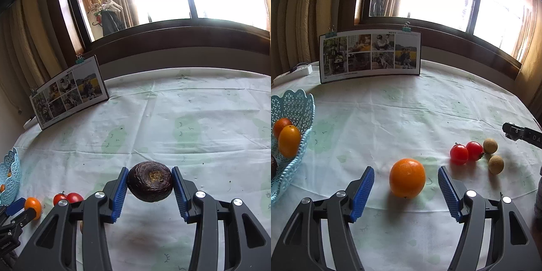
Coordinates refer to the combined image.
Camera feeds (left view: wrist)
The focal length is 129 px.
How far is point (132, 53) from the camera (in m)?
0.575
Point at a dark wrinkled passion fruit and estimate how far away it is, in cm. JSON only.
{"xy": [150, 181], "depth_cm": 9.8}
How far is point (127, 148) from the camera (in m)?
0.197
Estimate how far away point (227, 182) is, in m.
0.123
